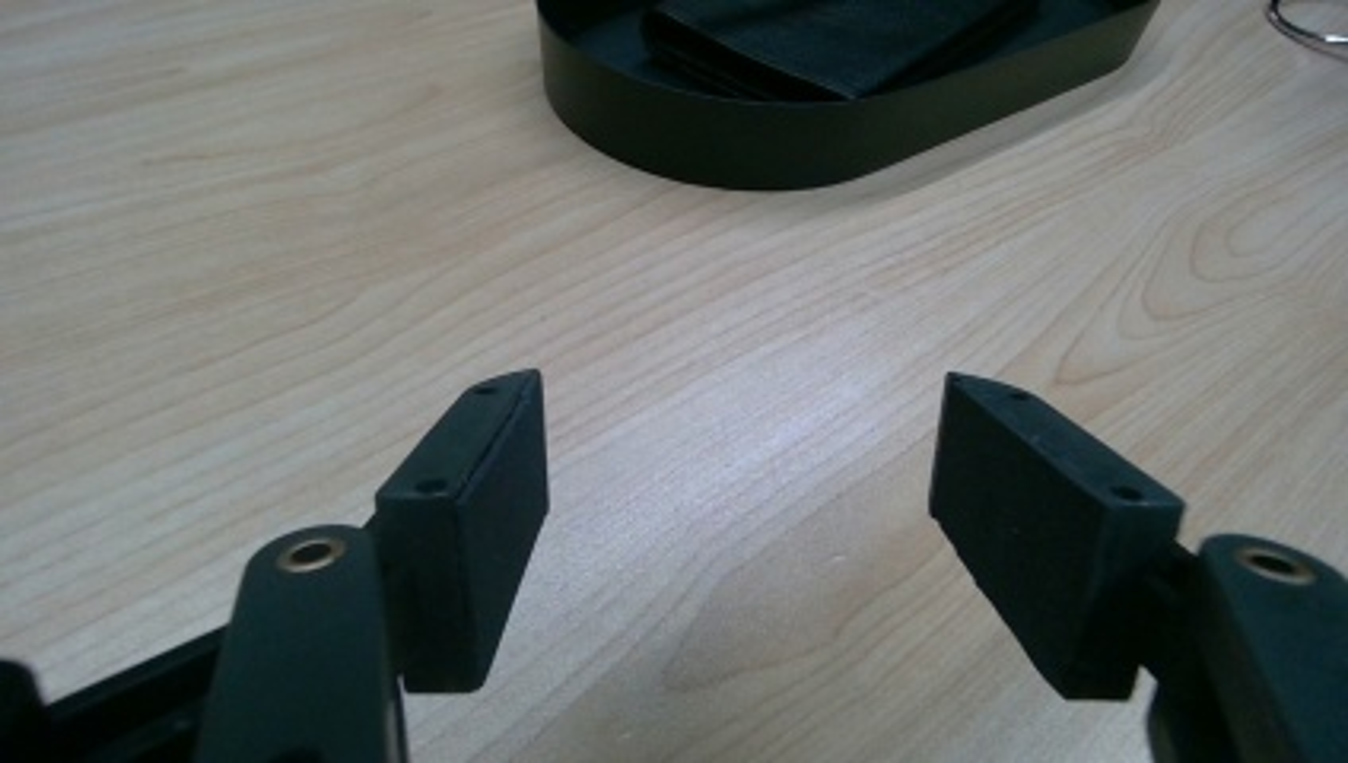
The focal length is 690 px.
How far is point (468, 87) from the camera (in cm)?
25.9
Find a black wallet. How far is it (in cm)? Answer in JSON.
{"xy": [764, 49], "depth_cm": 24.6}
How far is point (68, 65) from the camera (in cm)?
25.1
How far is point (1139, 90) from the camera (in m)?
0.290
